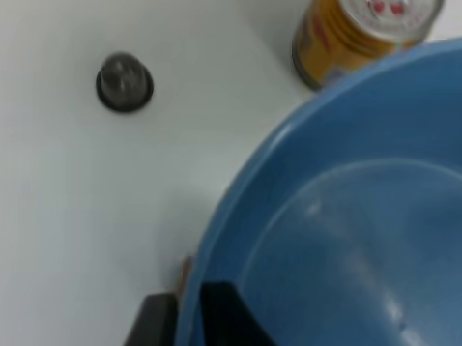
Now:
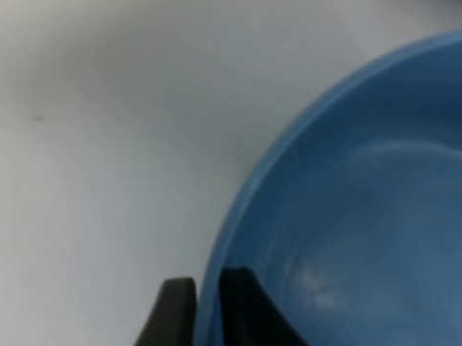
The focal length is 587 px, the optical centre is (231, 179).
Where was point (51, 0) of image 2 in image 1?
out of view
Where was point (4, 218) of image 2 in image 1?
out of view
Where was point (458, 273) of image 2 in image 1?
out of view
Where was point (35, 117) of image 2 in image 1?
out of view
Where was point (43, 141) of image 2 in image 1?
out of view
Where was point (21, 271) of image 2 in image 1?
out of view
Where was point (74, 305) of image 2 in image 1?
out of view
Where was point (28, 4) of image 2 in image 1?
out of view
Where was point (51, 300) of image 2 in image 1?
out of view
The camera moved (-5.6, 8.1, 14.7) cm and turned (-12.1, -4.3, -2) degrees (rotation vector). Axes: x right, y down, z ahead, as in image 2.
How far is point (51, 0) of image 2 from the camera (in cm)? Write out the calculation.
In image 1: out of view, so can't triangulate
Depth by eye ≈ 21.0 cm
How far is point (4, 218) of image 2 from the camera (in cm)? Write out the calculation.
In image 1: out of view, so can't triangulate
Depth by eye ≈ 21.0 cm
